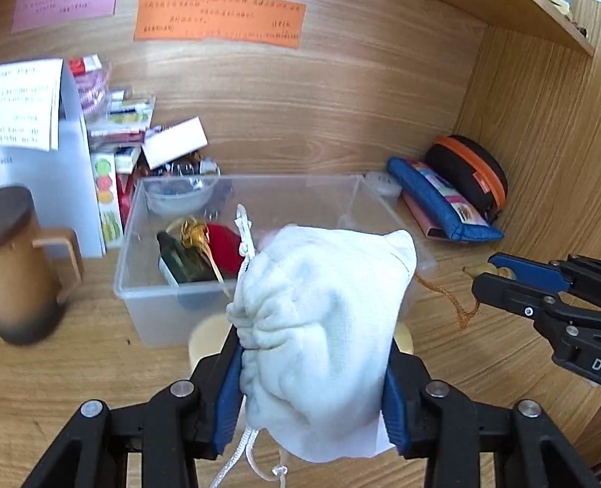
[request] Who is nearer to the camera, pixel (x=398, y=23) or pixel (x=178, y=439)?
A: pixel (x=178, y=439)
B: pixel (x=398, y=23)
[reply] A: pixel (x=178, y=439)
[request] closer one? pixel (x=134, y=78) / the white drawstring pouch at (x=320, y=343)
A: the white drawstring pouch at (x=320, y=343)
B: pixel (x=134, y=78)
[reply] A: the white drawstring pouch at (x=320, y=343)
[request] How much farther from the camera is pixel (x=87, y=56) than pixel (x=296, y=465)?
A: 9 cm
B: 15 cm
C: 5 cm
D: 27 cm
[reply] A: 9 cm
[request] Estimate the camera's range to pixel (x=497, y=168).
A: 25 cm
B: 39 cm
C: 16 cm
D: 61 cm
[reply] B: 39 cm
[request] How long would a straight line from the white drawstring pouch at (x=320, y=343) to pixel (x=87, y=56) be?
A: 22 cm
B: 75 cm
C: 41 cm
[reply] C: 41 cm
[request] Depth to pixel (x=142, y=105), please.
A: 50 cm
B: 88 cm
C: 16 cm
D: 28 cm
[reply] D: 28 cm
[request] how far apart pixel (x=178, y=439) and pixel (x=296, y=465)
A: 17 cm
B: 11 cm
C: 25 cm
[reply] A: 17 cm
